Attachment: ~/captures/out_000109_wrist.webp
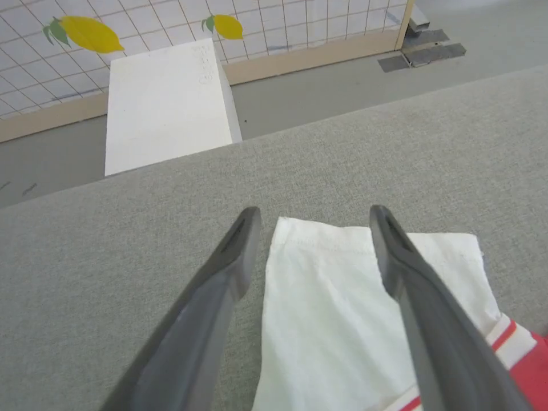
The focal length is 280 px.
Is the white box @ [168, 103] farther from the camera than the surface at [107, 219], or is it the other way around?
The white box @ [168, 103]
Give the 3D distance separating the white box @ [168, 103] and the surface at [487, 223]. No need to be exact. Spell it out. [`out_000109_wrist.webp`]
Fifty-five centimetres
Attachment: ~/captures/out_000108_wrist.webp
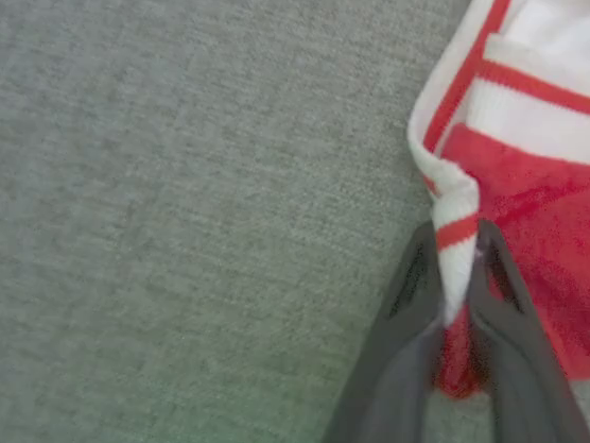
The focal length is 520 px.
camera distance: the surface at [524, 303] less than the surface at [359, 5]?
Yes
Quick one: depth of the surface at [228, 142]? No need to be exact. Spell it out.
Eleven centimetres
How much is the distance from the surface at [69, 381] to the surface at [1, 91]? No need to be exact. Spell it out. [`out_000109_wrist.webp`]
Seventy-five centimetres
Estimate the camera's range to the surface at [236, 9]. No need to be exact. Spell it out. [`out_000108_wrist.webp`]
Twelve centimetres
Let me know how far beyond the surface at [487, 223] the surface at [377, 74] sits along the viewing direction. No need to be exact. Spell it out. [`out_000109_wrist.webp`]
Fifty-four centimetres
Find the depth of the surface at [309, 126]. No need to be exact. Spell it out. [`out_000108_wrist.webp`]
Eleven centimetres
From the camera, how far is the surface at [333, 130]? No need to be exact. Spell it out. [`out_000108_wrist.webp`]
Eleven centimetres
